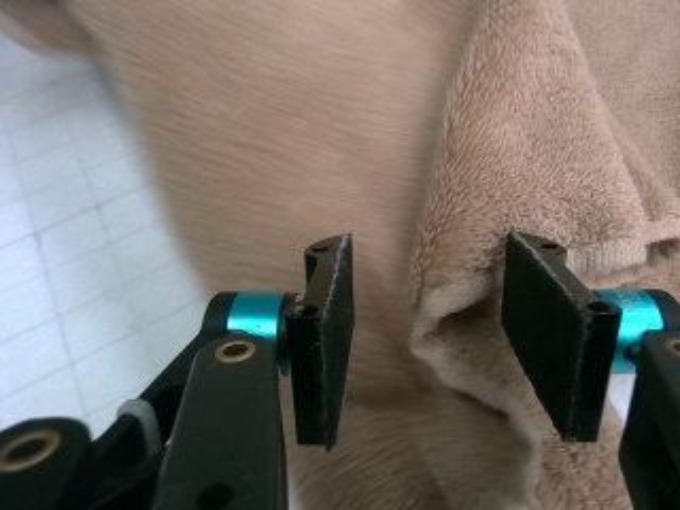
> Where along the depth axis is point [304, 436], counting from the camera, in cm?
7.9
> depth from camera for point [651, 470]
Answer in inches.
2.3
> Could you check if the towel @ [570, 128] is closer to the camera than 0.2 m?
yes
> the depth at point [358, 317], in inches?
6.1
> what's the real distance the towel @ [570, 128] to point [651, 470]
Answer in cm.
12.2
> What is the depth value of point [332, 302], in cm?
8.1
